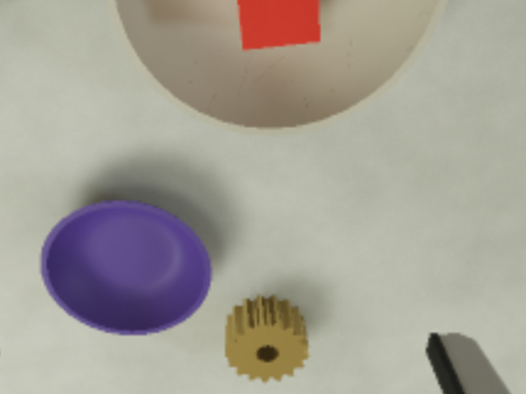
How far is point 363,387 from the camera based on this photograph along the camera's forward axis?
0.34 metres

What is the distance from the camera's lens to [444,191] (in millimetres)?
272

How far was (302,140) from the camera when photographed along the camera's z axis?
253mm

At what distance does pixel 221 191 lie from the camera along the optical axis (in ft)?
0.87

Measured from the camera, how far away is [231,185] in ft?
0.86

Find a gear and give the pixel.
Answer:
(265, 329)
